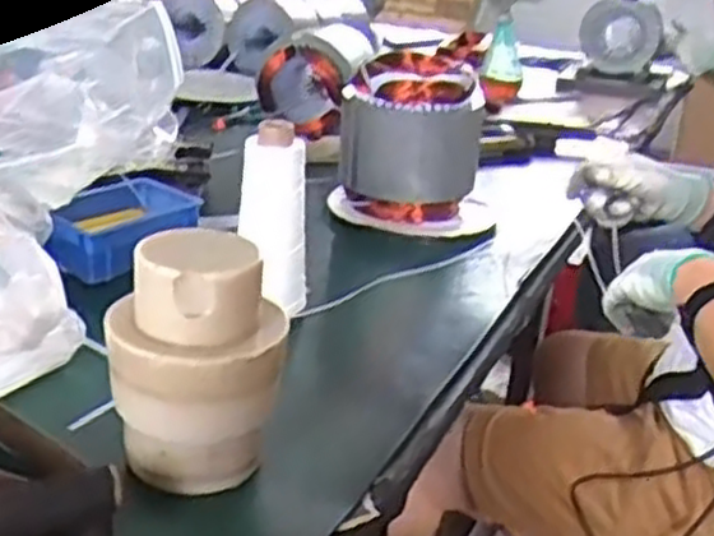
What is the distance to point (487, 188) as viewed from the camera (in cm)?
121.2

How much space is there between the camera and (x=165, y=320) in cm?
58.2

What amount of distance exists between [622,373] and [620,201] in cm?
33.6

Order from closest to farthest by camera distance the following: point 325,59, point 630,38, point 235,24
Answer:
point 325,59, point 235,24, point 630,38

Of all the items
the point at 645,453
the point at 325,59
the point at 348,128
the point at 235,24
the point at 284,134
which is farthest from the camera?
the point at 235,24

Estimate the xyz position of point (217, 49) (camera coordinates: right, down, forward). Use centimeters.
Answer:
(-27.8, -43.5, 192.6)

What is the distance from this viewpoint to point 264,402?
612mm

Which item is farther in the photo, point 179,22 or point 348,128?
point 179,22

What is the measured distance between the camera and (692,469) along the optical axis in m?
0.995

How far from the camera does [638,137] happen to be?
1704mm

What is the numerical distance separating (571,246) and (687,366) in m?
0.203

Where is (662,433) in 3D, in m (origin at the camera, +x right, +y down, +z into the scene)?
(0.325, 0.176, 1.033)

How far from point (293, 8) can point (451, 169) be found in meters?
0.994

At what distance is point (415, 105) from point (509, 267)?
0.208 m

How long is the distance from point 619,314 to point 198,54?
1.212 m

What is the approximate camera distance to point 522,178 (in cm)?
117.4

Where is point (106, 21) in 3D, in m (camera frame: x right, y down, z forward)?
(-0.233, -0.229, 0.899)

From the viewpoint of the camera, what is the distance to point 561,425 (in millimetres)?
1134

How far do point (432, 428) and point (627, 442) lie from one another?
1.314 ft

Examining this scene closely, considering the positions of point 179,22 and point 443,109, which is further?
point 179,22

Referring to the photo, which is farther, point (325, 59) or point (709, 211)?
point (325, 59)

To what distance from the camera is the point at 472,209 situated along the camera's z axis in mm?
1233

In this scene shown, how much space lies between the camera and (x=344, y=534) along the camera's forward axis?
602mm
